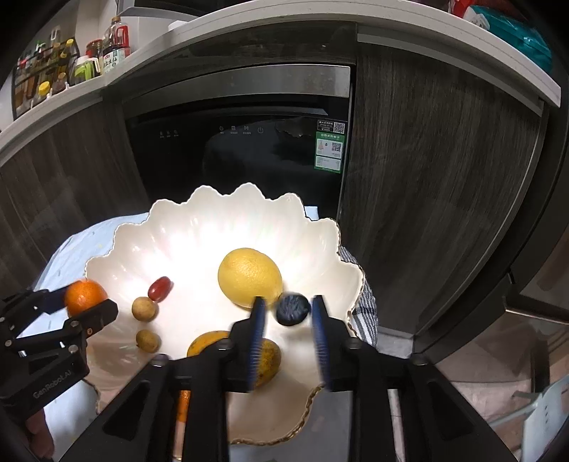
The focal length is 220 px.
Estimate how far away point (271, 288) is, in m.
0.188
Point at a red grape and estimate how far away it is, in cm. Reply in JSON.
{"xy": [160, 289], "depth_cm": 21.2}
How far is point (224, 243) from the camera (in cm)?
26.4
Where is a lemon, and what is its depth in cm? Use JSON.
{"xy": [250, 277], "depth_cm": 18.2}
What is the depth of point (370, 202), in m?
0.354
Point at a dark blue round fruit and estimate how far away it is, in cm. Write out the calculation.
Location: (292, 308)
Edges: (280, 324), (302, 295)
Size in the image = sqrt((302 - 280)^2 + (324 - 295)^2) = 36 px
Physical size ≈ 2.1 cm
Distance from the camera = focal length * physical size / size in the image = 220 * 2.1 / 36 = 12.8 cm
